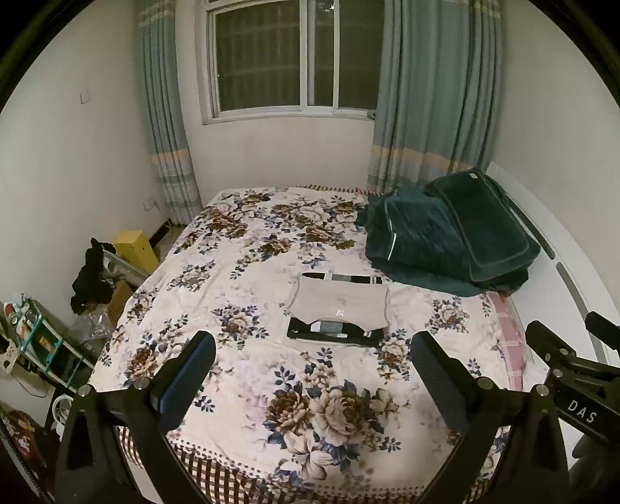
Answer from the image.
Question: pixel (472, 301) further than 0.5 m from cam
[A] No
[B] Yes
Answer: [B]

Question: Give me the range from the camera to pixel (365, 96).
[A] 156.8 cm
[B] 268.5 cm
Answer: [A]

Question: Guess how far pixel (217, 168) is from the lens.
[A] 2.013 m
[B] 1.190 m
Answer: [A]

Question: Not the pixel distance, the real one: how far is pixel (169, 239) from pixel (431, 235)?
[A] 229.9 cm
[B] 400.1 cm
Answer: [A]

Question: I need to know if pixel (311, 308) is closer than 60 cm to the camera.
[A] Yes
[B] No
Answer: [B]

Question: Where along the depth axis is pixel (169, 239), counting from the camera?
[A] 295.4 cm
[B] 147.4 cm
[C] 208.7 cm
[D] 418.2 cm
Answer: [C]

